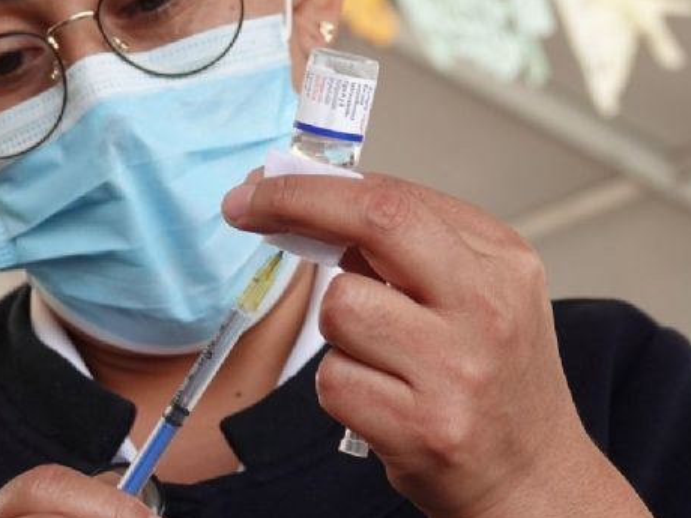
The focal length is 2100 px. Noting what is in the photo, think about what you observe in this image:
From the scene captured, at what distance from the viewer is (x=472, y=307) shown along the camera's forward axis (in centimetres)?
95

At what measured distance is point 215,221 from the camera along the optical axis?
4.68 feet

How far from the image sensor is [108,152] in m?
1.42

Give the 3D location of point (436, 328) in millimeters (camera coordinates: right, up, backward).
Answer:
(41, -31, -946)

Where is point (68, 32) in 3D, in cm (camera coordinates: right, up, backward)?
(-18, 15, -139)

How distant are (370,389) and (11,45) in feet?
1.85

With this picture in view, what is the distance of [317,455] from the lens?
4.37ft

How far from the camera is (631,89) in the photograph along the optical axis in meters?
5.29

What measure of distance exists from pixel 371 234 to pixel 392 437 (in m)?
0.09

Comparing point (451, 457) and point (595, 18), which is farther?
point (595, 18)

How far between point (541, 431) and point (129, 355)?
54 cm

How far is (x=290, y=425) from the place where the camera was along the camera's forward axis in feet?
4.40

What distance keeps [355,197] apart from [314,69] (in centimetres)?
9

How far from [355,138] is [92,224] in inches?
18.6

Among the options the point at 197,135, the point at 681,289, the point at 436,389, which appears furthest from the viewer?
the point at 681,289

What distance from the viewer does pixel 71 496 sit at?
1036mm

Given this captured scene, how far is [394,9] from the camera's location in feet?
16.0

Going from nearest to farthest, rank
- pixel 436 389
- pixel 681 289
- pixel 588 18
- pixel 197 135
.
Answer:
pixel 436 389
pixel 197 135
pixel 588 18
pixel 681 289

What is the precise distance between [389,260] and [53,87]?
0.54 metres

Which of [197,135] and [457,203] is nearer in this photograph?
[457,203]

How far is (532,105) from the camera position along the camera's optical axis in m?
5.40

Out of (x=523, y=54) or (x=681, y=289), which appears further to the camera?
(x=681, y=289)

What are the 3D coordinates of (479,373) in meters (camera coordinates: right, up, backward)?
(0.06, -0.05, -0.95)
